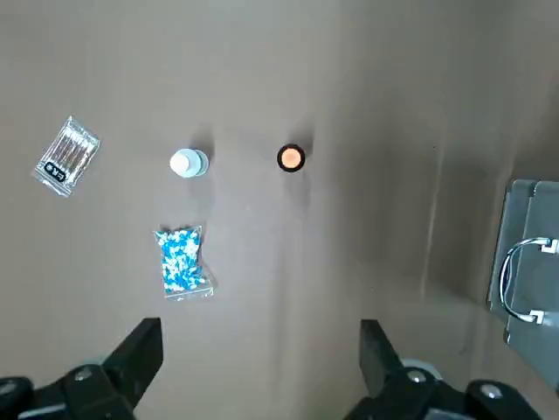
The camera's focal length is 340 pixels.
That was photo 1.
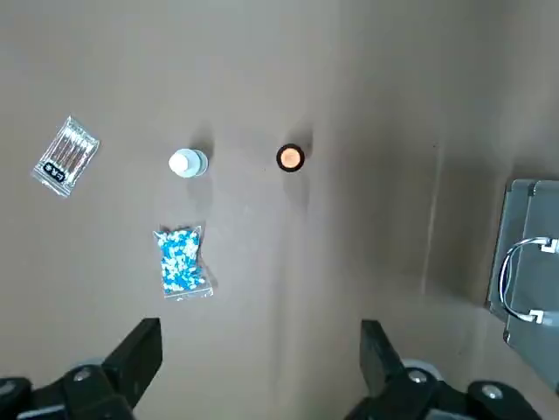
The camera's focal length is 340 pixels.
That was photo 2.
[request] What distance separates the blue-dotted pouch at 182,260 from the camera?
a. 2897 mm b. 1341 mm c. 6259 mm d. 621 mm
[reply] d.
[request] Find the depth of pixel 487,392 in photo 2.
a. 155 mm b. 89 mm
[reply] b.
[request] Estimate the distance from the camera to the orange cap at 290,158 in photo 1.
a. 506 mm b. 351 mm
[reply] a.
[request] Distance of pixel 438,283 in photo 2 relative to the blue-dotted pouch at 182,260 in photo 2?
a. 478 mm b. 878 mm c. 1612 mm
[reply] a.
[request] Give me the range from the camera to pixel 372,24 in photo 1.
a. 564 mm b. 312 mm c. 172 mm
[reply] a.
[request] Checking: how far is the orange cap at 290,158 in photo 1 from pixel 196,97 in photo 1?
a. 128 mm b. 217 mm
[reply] b.
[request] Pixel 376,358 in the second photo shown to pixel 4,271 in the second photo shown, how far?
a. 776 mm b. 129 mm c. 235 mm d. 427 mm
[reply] a.
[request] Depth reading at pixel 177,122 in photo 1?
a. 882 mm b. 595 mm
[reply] b.
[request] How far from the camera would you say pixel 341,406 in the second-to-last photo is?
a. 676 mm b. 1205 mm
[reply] a.
